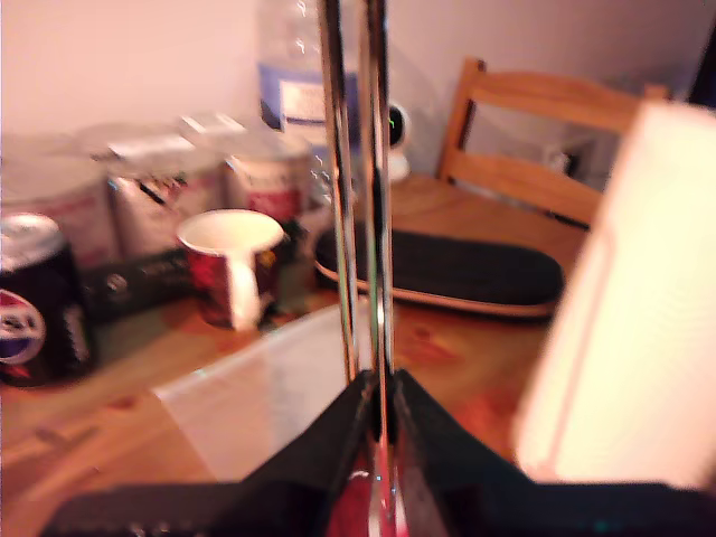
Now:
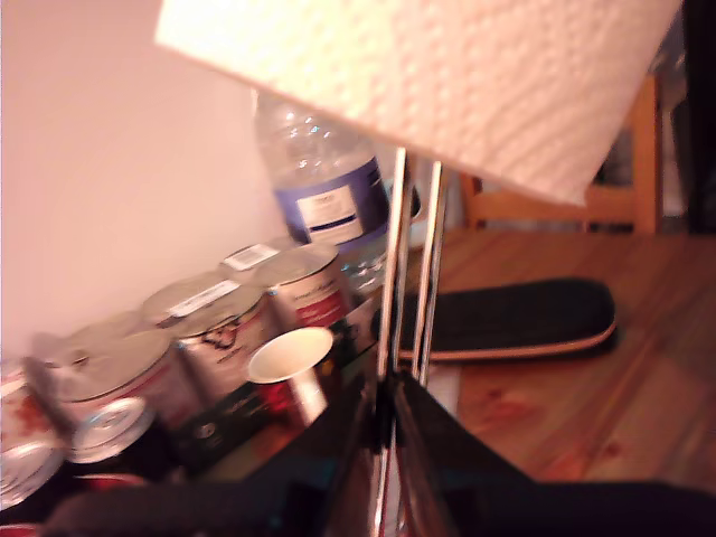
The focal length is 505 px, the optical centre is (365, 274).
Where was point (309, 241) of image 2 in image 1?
[282, 129]
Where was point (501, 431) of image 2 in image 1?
[420, 368]
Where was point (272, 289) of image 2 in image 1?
[229, 161]
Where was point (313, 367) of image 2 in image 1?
[254, 256]
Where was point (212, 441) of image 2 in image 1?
[120, 295]
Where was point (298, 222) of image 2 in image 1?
[275, 106]
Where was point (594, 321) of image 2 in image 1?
[539, 295]
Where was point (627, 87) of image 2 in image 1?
moved
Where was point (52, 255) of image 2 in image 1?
out of view
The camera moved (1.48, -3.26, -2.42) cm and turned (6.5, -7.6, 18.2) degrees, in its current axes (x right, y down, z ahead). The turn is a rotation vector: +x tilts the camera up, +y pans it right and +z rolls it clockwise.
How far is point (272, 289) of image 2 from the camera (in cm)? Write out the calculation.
Same point in image 1: (229, 161)
Lens distortion: small
Corrected for the turn = (229, 161) rotated by (-6.5, 7.6, -18.2) degrees = (281, 257)
Parallax in y = 257 - 289 = -32 px
Pixels from centre = 257 - 274 = -17 px
Depth = (focal length · move down - pixels from centre · move ahead) / parallax = (505 · (-3.26) - (-17) · (-2.42)) / (-32) = (-1646.3 - 41.14) / (-32) = -1687.44 / (-32) = 52.7 cm
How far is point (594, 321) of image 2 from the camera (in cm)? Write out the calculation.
Same point in image 1: (539, 295)
Lens distortion: small
Corrected for the turn = (539, 295) rotated by (-6.5, 7.6, -18.2) degrees = (625, 285)
Parallax in y = 285 - 321 = -36 px
Pixels from centre = 285 - 274 = 11 px
Depth = (focal length · move down - pixels from centre · move ahead) / parallax = (505 · (-3.26) - 11 · (-2.42)) / (-36) = (-1646.3 - (-26.62)) / (-36) = -1619.68 / (-36) = 45.0 cm
